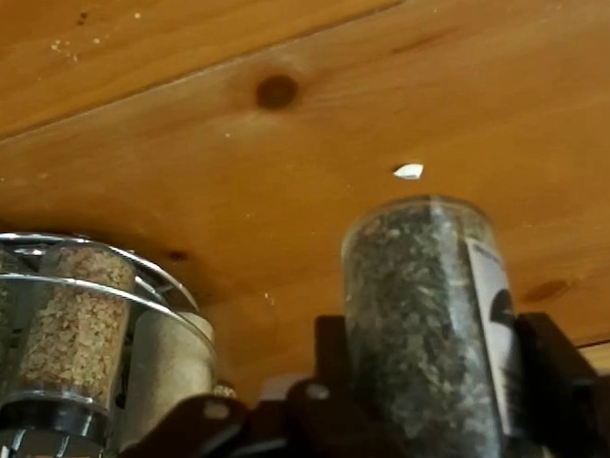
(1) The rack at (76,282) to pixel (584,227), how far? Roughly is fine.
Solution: 10 inches
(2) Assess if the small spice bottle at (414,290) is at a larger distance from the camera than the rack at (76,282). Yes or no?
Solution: No
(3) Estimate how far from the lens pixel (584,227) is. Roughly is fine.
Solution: 14 inches
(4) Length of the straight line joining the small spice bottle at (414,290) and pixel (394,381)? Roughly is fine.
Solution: 1 inch
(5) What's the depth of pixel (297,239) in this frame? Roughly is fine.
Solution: 14 inches
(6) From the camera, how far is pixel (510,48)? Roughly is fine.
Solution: 10 inches
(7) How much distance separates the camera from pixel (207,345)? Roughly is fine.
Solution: 13 inches
